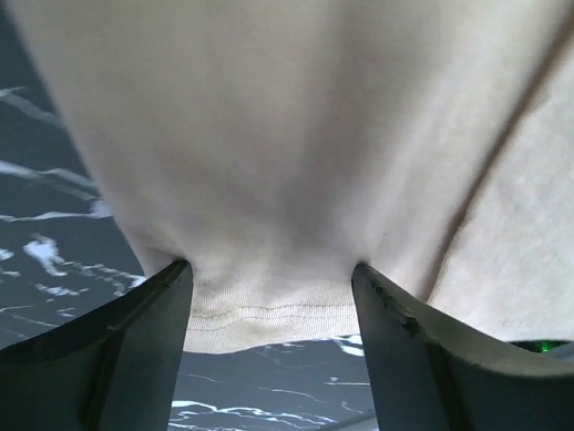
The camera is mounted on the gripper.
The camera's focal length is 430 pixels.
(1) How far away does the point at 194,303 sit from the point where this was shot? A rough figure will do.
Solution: ~16 cm
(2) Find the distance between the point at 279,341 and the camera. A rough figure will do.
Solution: ~20 cm
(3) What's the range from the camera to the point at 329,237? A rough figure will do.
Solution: ~14 cm
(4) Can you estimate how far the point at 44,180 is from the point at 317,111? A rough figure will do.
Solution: ~8 cm
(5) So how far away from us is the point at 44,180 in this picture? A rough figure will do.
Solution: ~12 cm
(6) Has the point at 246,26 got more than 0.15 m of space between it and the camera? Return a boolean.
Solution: false
